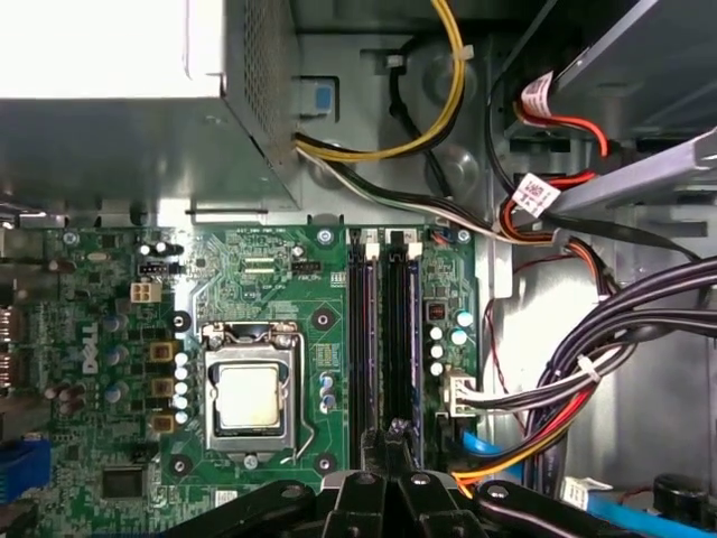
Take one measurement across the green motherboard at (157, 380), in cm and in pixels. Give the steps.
Physical span ≈ 16.6 cm
Endpoints: (32, 382), (350, 379)
Span in pixels = √((350 - 32)² + (382 - 379)²) = 318 px
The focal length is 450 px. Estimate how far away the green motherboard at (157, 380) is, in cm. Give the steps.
Depth = focal length · physical span / span in pixels = 450 · 16.6 / 318 = 23.5 cm
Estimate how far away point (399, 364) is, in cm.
22.6
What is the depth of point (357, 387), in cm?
22.9
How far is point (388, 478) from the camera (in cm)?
11.7
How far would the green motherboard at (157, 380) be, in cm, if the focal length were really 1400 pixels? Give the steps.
Depth = focal length · physical span / span in pixels = 1400 · 16.6 / 318 = 73.1 cm
